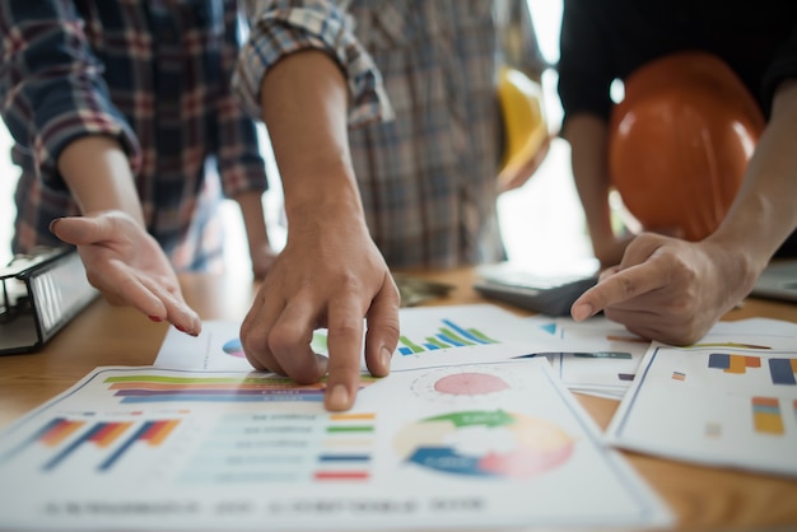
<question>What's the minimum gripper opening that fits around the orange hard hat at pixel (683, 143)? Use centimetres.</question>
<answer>23.3 centimeters</answer>
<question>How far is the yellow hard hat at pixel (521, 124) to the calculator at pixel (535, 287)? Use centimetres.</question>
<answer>60.7 centimeters</answer>
